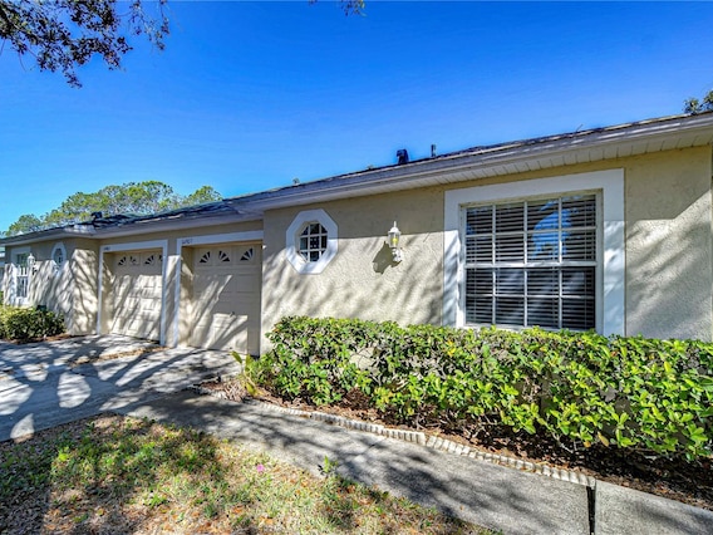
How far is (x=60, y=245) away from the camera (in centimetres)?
1161

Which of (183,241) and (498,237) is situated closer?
(498,237)

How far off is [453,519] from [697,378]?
250cm

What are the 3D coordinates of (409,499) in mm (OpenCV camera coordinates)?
(436, 1886, 2813)

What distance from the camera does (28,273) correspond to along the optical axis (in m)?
13.0

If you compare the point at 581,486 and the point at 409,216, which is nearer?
the point at 581,486

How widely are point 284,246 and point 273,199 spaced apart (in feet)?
3.19

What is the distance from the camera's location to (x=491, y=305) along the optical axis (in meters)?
4.83

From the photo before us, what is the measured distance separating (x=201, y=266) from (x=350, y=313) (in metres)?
5.32

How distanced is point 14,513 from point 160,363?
17.2 feet

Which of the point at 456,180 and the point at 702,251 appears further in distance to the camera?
the point at 456,180

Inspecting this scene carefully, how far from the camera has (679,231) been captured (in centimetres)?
373

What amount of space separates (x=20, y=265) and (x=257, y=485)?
1630 centimetres

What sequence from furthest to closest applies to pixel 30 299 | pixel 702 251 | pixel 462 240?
pixel 30 299
pixel 462 240
pixel 702 251

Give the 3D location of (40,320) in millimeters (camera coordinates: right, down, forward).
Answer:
(-9643, 1623, 10665)

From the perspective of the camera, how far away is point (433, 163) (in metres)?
4.73

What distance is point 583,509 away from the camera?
2.71 meters

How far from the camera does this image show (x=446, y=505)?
2728 millimetres

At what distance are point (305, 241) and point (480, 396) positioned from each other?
428 cm

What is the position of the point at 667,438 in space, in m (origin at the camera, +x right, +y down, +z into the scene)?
(2.77, 1.52, 3.05)

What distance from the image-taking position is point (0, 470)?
3.36m

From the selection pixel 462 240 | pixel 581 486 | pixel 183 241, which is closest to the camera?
pixel 581 486

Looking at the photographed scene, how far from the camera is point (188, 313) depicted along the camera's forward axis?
940cm
